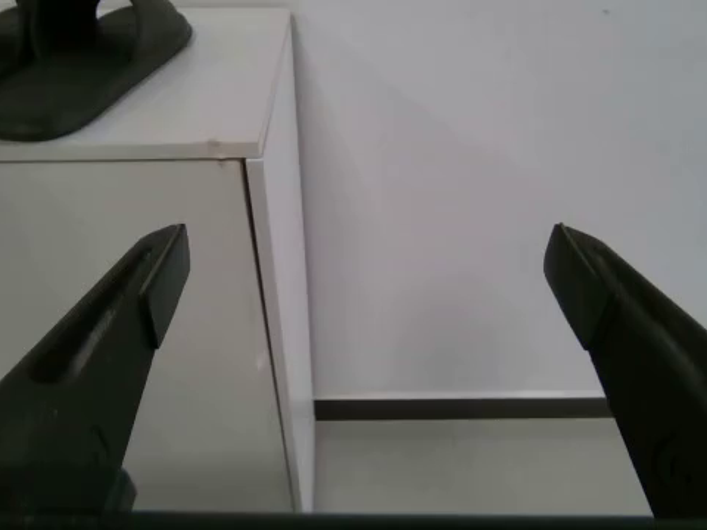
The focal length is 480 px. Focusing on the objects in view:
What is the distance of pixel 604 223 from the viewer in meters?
0.613

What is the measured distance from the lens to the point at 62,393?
0.237 feet

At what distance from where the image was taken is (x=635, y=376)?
91 mm

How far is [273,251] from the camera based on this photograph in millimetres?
327

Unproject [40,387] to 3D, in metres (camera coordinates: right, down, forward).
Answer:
(-0.049, 0.019, 0.072)

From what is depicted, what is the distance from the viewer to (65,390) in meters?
0.073

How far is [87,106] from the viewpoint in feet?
0.955

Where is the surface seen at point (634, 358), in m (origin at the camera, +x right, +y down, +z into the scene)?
(0.053, 0.018, 0.091)

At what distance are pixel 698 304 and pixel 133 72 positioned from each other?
77.1 centimetres

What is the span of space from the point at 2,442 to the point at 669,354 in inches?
4.07

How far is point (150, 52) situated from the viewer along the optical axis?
339 millimetres

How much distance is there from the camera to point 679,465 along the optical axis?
0.079m
